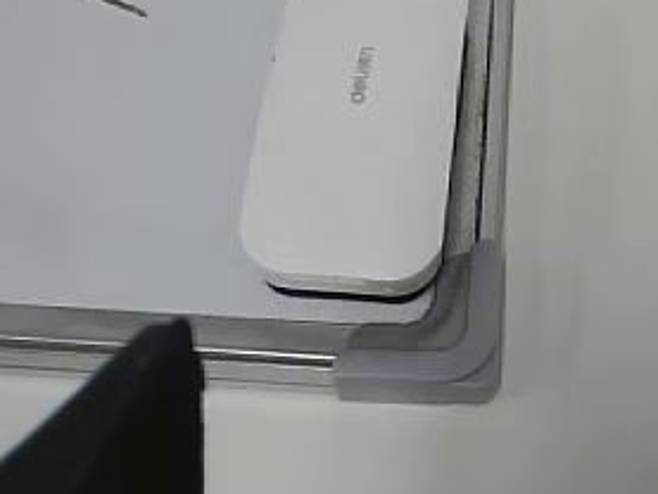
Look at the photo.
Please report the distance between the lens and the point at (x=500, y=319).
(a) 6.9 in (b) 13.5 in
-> (b) 13.5 in
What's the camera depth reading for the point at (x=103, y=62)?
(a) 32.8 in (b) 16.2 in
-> (b) 16.2 in
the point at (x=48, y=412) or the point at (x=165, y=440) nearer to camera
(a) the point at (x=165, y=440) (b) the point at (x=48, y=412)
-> (a) the point at (x=165, y=440)
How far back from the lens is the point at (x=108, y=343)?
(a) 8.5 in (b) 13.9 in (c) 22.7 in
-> (b) 13.9 in
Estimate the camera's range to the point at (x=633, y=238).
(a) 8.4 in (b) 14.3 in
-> (b) 14.3 in
